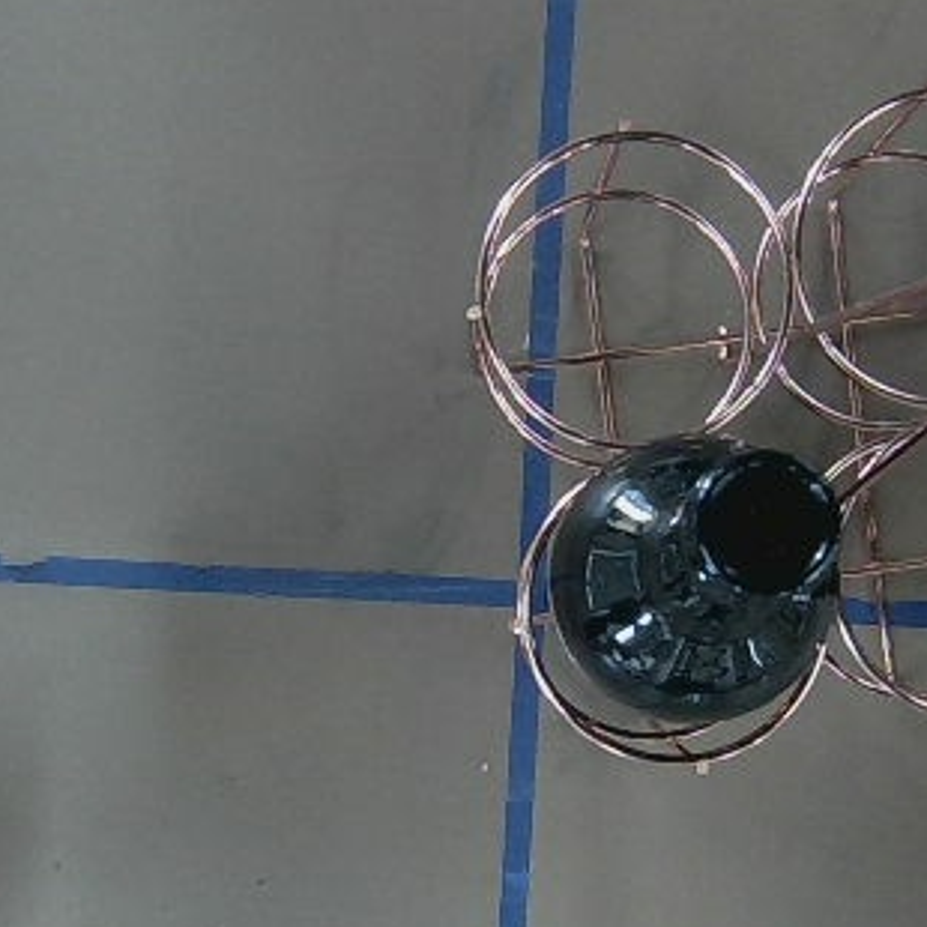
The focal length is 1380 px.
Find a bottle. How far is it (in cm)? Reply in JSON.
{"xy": [695, 560], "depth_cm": 24.3}
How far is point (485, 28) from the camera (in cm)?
47.9
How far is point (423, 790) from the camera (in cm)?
50.0
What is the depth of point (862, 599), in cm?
49.6
